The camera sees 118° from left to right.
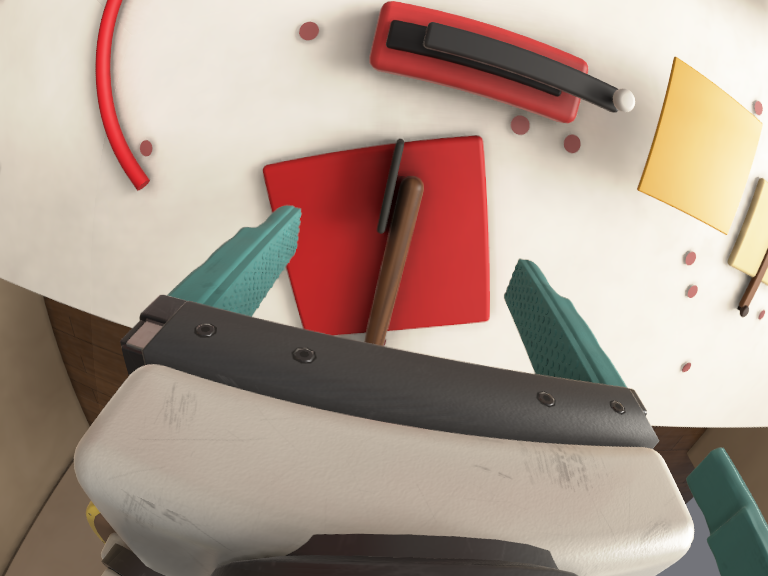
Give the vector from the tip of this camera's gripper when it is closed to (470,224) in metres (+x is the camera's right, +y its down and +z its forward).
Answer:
(0.059, -0.035, 0.112)

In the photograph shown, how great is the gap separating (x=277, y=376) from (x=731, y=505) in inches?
7.47

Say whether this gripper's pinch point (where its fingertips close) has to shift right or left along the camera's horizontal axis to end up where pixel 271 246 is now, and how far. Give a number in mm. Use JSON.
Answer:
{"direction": "left", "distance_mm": 54}

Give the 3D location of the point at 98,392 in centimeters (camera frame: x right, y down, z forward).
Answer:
(-154.1, 56.4, 155.1)

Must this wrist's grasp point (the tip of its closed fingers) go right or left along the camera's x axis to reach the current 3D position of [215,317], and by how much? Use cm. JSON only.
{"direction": "left", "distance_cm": 4.7}

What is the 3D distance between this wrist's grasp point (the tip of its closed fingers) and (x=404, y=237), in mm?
101

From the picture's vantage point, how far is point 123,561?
0.282 metres

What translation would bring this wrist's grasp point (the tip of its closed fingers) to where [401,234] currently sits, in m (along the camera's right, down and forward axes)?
(0.002, -0.024, 0.097)

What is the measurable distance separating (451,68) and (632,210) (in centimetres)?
20.9

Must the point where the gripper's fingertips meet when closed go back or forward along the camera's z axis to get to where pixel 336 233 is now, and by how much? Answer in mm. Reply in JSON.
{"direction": "forward", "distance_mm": 123}

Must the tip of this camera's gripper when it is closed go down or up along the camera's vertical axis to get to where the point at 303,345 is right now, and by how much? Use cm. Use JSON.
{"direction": "down", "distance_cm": 2.8}

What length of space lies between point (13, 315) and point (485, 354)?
190.2 cm

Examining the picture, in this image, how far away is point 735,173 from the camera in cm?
20.3

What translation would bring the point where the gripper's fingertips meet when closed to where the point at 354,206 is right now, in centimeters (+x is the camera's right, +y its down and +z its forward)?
(-3.5, -4.9, 11.1)

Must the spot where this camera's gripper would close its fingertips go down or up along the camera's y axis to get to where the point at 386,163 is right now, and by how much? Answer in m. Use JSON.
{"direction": "up", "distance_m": 0.079}

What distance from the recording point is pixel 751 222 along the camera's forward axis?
264mm

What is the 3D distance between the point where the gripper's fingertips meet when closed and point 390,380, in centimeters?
12.2

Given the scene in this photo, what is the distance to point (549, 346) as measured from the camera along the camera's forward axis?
131mm

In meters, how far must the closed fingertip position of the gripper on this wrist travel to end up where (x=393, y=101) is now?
0.150

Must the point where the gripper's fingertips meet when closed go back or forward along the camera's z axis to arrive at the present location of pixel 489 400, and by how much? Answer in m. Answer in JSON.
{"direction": "back", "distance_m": 0.116}
